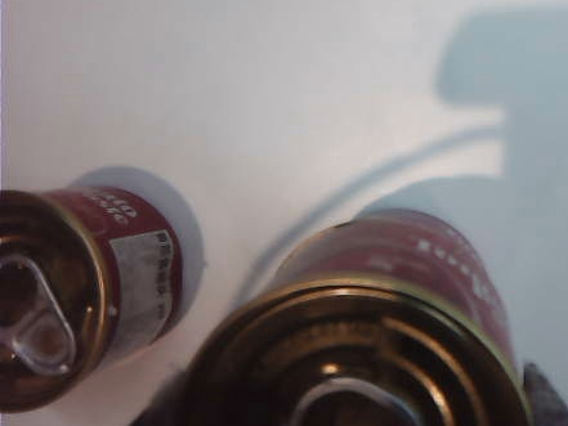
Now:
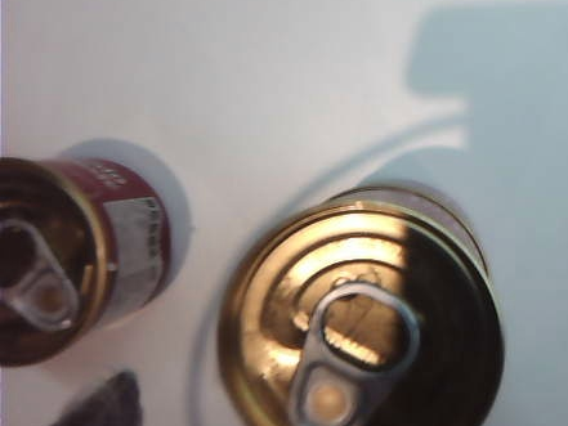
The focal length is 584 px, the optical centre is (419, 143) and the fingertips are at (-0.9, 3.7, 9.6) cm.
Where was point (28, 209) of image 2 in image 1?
[31, 244]
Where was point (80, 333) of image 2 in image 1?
[79, 378]
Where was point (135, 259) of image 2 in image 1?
[140, 299]
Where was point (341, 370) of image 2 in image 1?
out of view
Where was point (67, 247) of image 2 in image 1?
[70, 285]
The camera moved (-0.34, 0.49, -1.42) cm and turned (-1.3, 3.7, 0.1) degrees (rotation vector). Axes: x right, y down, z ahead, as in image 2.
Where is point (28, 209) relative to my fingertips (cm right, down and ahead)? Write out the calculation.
Same point in image 1: (31, 244)
Lens distortion: small
Corrected for the turn = (31, 244) rotated by (1.3, -3.7, -0.1) degrees = (-24, 236)
Shift in x = -24 − 28 = -52 px
Pixels from centre = -24 − 419 = -443 px
Depth = (focal length × move right − pixels from centre × move ahead) ÷ shift = (584 × (-0.34) − (-443) × (-1.42)) ÷ (-52) = (-198.56 − 629.06) ÷ (-52) = -827.62 ÷ (-52) = 15.9 cm
Right of the camera = (x − centre x) × depth ÷ focal length = (28 − 419) × 15.9 ÷ 584 = -10.6 cm
Down from the camera = (y − centre y) × depth ÷ focal length = (209 − 143) × 15.9 ÷ 584 = 1.8 cm
From the fingertips = (right, down, depth) − fingertips = (-10.6, 1.8, 15.9) − (-0.9, 3.7, 9.6) = (-9.7, -1.9, 6.3) cm
Between the fingers? no
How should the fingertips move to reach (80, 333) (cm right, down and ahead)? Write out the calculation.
Same point in image 1: (79, 378)
Lens distortion: small
Corrected for the turn = (79, 378) rotated by (1.3, -3.7, -0.1) degrees = (30, 373)
Shift in x = 30 − 80 = -50 px
Pixels from centre = 30 − 419 = -389 px
Depth = (focal length × move right − pixels from centre × move ahead) ÷ shift = (584 × (-0.34) − (-389) × (-1.42)) ÷ (-50) = (-198.56 − 552.38) ÷ (-50) = -750.94 ÷ (-50) = 15.0 cm
Right of the camera = (x − centre x) × depth ÷ focal length = (80 − 419) × 15.0 ÷ 584 = -8.7 cm
Down from the camera = (y − centre y) × depth ÷ focal length = (333 − 143) × 15.0 ÷ 584 = 4.9 cm
From the fingertips = (right, down, depth) − fingertips = (-8.7, 4.9, 15.0) − (-0.9, 3.7, 9.6) = (-7.8, 1.2, 5.4) cm
Between the fingers? no
